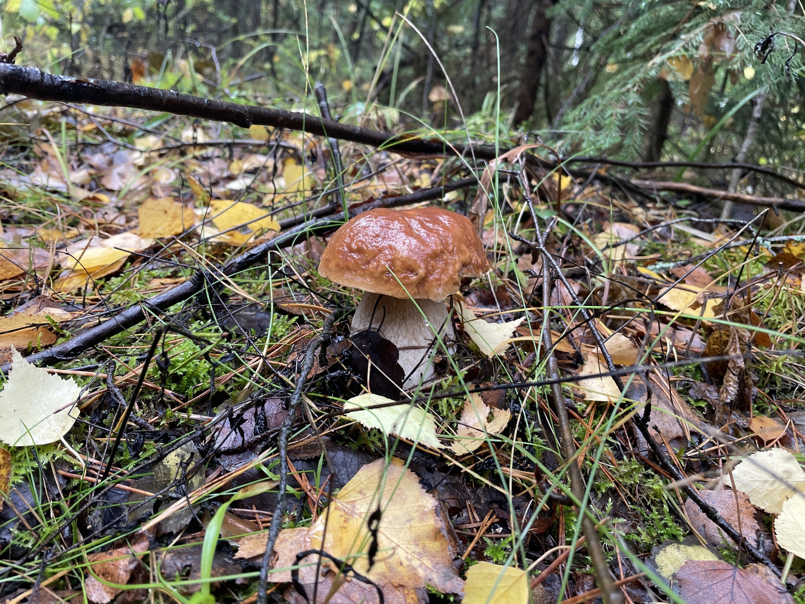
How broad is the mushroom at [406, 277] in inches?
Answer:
3.3
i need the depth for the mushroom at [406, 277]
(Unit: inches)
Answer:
9.2
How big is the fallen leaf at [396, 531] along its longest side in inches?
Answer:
3.0
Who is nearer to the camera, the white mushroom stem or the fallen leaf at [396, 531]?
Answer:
fallen leaf
